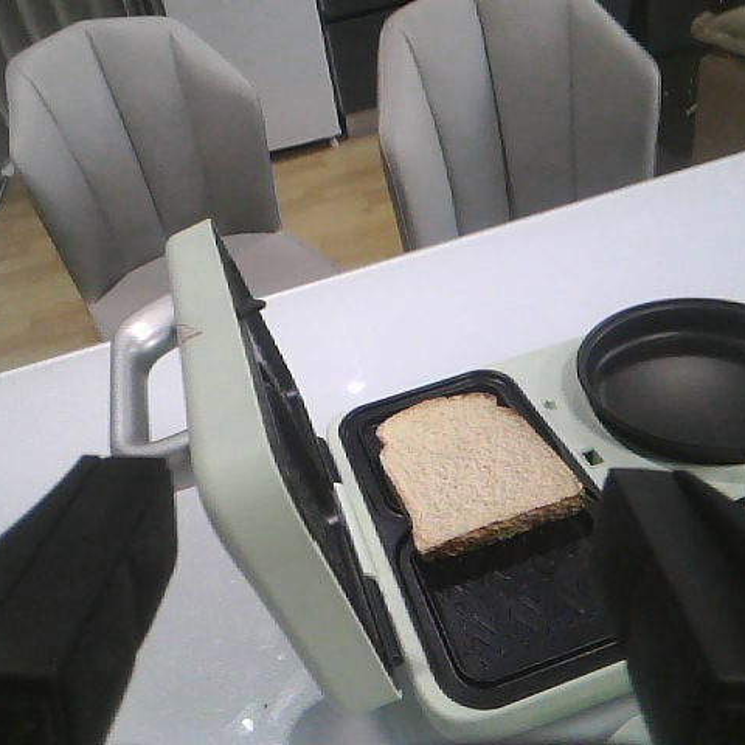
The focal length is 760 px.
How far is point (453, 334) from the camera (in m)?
0.730
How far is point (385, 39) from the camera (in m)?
1.252
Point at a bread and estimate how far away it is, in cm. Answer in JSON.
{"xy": [475, 477], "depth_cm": 47.6}
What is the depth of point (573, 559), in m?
0.436
